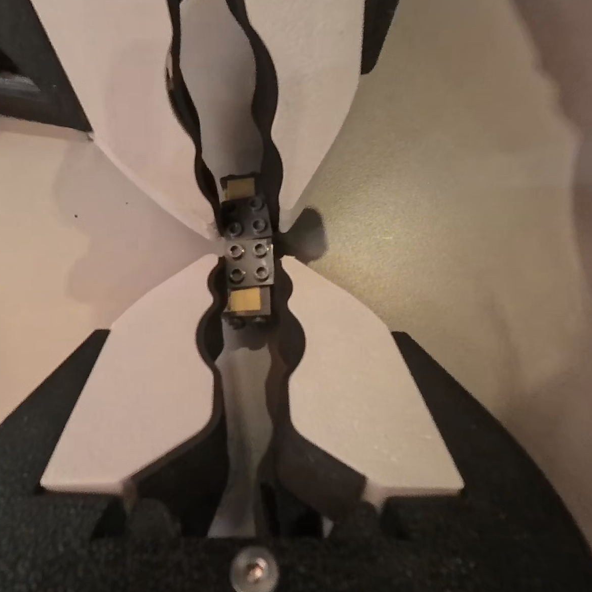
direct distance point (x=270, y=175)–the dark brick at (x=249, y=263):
29 millimetres
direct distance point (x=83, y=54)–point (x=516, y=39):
179 millimetres
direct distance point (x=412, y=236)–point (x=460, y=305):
30 millimetres
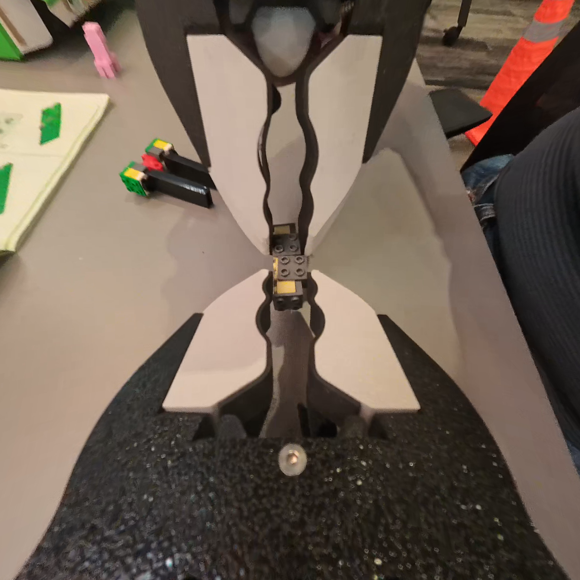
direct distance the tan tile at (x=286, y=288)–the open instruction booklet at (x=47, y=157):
263 millimetres
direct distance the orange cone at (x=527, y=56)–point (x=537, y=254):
1666 millimetres
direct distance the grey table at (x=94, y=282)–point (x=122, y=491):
168 millimetres
